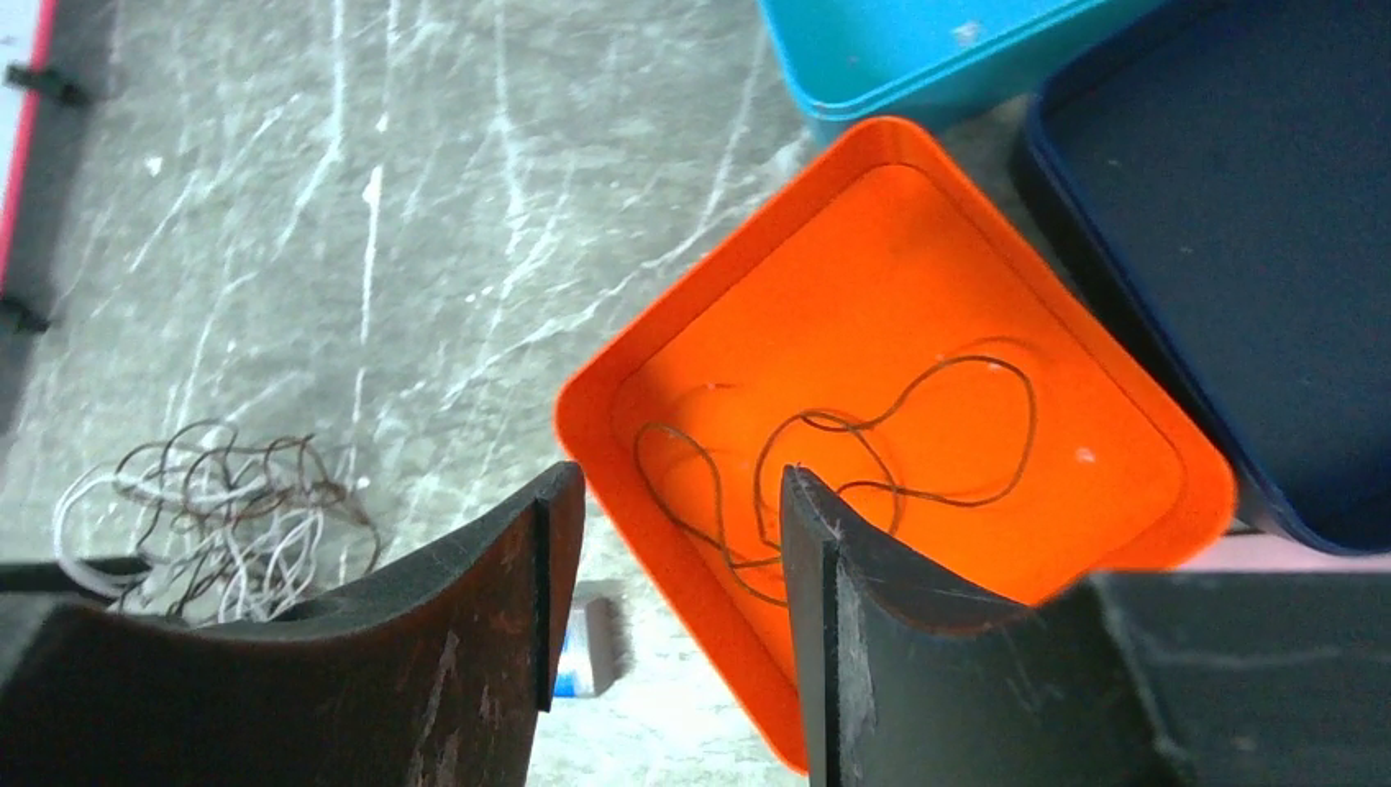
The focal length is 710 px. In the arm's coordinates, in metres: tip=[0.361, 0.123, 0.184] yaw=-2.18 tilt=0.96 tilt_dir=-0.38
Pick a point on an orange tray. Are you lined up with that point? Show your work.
Orange tray: at (876, 277)
Spot straight below the gripper: (822, 450)
Gap right in the picture ≈ 0.025 m
Gap up in the picture ≈ 0.075 m
Picture right, in the arm's axes = (cos(yaw), sin(yaw)) = (cos(-2.18), sin(-2.18)) = (-0.572, -0.820)
Picture up, in the arm's axes = (-sin(yaw), cos(yaw)) = (0.820, -0.572)
Move = gap right * picture right + gap up * picture up = 0.025 * (-0.572, -0.820) + 0.075 * (0.820, -0.572) = (0.047, -0.063) m
Goal = tip + move = (0.361, 0.123) + (0.047, -0.063) = (0.408, 0.060) m
Distance to move = sqrt(0.047^2 + (-0.063)^2) = 0.079 m
Lined up (within 0.02 m)? 0.079 >= 0.02, so no
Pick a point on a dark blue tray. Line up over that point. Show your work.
Dark blue tray: at (1204, 151)
Spot straight below the gripper: (822, 450)
Gap right in the picture ≈ 0.149 m
Gap up in the picture ≈ 0.116 m
Picture right, in the arm's axes = (cos(yaw), sin(yaw)) = (cos(-2.18), sin(-2.18)) = (-0.572, -0.820)
Picture up, in the arm's axes = (-sin(yaw), cos(yaw)) = (0.820, -0.572)
Move = gap right * picture right + gap up * picture up = 0.149 * (-0.572, -0.820) + 0.116 * (0.820, -0.572) = (0.010, -0.189) m
Goal = tip + move = (0.361, 0.123) + (0.010, -0.189) = (0.371, -0.066) m
Distance to move = sqrt(0.010^2 + (-0.189)^2) = 0.189 m
Lined up to begin with (within 0.02 m)? 0.189 >= 0.02, so no
